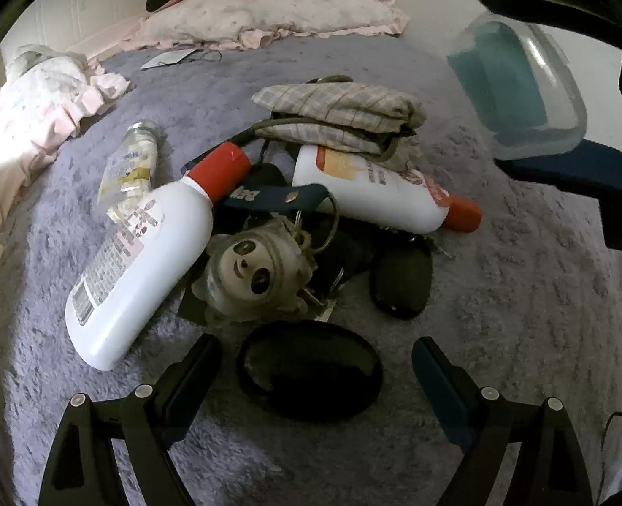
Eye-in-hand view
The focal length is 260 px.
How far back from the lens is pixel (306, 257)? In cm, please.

About 11.0 centimeters.

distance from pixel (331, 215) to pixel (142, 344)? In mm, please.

About 115 millimeters.

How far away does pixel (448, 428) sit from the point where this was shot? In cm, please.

About 6.1 centimeters.

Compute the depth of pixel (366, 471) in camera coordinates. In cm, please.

About 8.5 centimeters.

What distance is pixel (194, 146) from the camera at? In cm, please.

About 17.3 centimeters.

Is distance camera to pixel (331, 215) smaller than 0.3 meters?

Yes.

